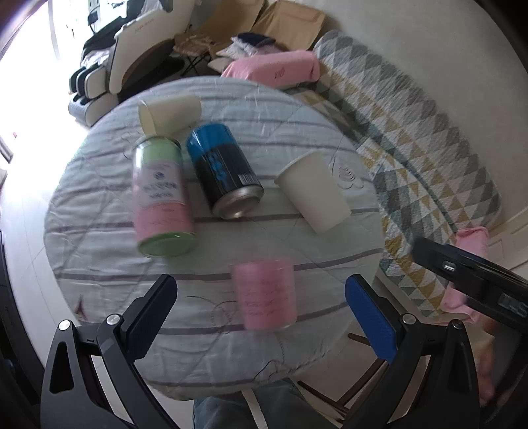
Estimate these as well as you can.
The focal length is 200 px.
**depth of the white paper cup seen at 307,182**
about 9.0 in

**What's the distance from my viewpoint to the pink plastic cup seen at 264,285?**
about 6.8 in

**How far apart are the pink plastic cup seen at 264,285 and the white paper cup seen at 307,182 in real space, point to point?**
about 5.0 in

